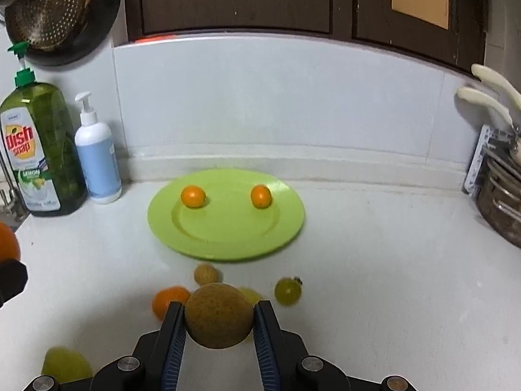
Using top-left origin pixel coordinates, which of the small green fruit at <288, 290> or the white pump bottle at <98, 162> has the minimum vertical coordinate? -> The white pump bottle.
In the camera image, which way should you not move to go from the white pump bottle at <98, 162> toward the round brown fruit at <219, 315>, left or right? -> Left.
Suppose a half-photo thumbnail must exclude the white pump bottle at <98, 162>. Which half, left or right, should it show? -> Right.
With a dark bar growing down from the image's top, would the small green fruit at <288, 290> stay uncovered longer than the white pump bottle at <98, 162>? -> Yes.
